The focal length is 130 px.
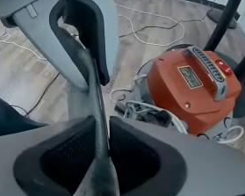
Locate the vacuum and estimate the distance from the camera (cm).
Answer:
(198,84), 28.4 cm

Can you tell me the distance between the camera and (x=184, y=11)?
1.322 metres

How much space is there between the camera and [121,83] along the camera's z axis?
2.591 feet

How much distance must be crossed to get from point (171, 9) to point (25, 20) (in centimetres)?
173.2

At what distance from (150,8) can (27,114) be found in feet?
5.164

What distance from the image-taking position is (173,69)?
0.295m

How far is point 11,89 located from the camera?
27.40 inches

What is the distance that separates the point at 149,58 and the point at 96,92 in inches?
33.94

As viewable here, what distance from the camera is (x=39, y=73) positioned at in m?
0.759

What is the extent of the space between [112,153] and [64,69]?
0.257 ft

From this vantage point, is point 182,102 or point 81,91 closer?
point 81,91

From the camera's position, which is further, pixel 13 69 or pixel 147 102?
pixel 13 69

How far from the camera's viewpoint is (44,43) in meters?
0.088

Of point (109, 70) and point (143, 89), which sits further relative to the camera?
point (143, 89)

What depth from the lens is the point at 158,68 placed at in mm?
293

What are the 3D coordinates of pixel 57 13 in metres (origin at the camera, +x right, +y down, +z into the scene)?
(-0.054, -0.068, 0.086)

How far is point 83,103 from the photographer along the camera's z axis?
0.126m

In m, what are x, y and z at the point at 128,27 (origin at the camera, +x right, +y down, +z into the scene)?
(0.071, -0.622, 1.083)
